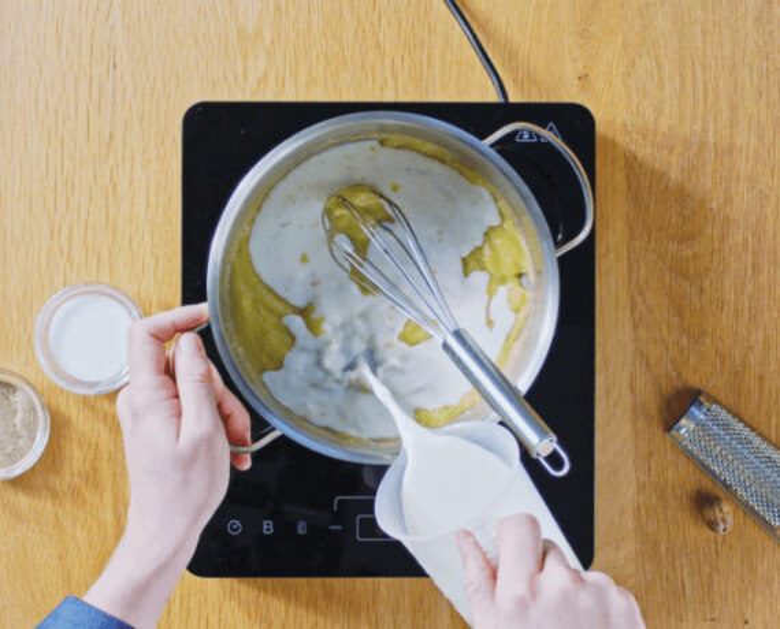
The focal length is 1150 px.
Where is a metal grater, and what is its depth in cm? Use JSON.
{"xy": [732, 458], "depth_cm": 80.8}
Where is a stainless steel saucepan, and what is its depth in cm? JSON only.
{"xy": [461, 152], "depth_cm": 75.6}
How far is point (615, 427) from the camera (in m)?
0.82
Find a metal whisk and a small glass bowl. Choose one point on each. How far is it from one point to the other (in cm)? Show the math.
Metal whisk: pixel (431, 311), depth ≈ 74.6 cm
Small glass bowl: pixel (48, 330), depth ≈ 81.8 cm
Gap in the image plane ≈ 27.1 cm
Depth gap = 81.8 - 74.6 = 7.2 cm
Distance = √(gap in the image plane² + depth gap²) = √(27.1² + 7.2²) = 28.0 cm
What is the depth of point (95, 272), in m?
0.83
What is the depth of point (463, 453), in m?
0.71
